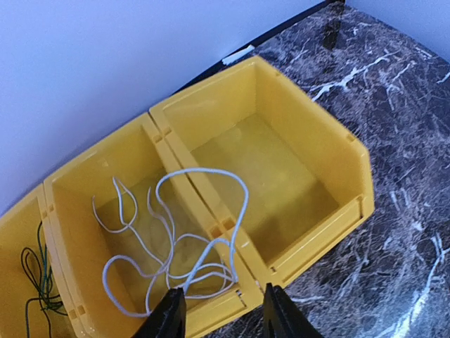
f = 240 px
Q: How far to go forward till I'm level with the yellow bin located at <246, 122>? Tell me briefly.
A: 8.2 inches forward.
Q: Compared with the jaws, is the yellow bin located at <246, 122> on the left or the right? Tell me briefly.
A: Right.
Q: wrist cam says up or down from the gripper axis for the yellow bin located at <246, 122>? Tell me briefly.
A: Direction: up.
